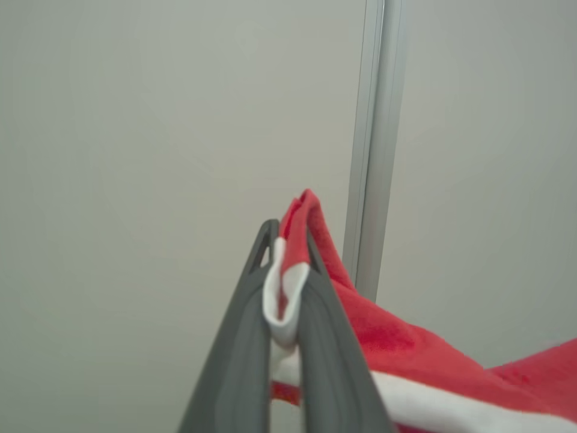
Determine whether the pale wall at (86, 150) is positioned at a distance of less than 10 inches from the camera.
Nope

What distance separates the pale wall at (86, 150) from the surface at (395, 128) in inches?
15.8

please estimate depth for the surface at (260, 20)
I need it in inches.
13.9

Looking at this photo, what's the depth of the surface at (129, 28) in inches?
12.5

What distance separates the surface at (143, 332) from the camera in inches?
15.1

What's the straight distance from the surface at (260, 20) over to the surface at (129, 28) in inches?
6.0

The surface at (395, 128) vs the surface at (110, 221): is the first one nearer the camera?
Nope

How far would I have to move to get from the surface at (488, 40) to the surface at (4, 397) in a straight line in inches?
33.4

